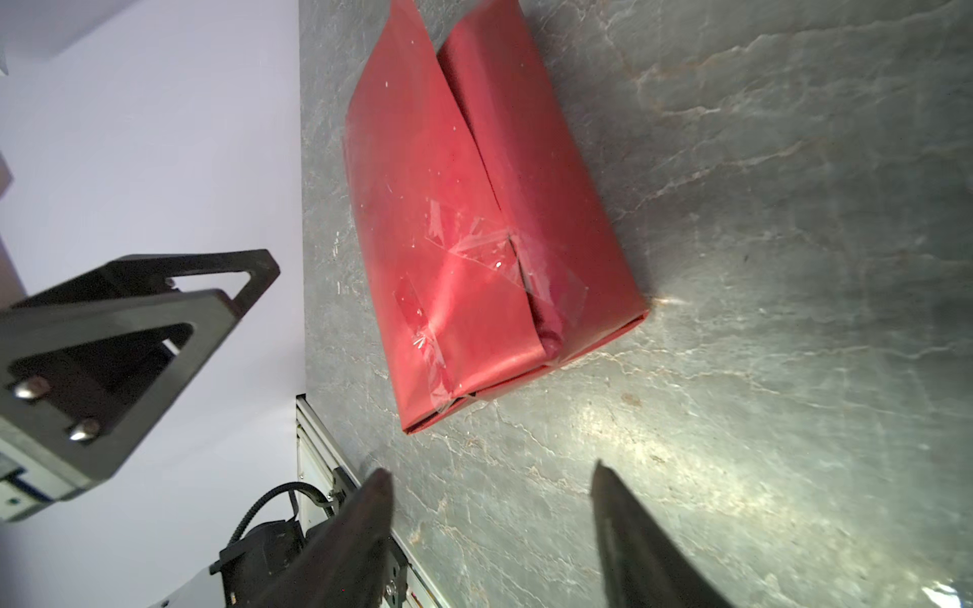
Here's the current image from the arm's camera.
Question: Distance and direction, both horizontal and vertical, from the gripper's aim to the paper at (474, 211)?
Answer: Correction is 5 mm to the left and 53 mm up.

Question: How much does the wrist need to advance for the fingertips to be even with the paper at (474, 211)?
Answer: That'd be 77 mm.

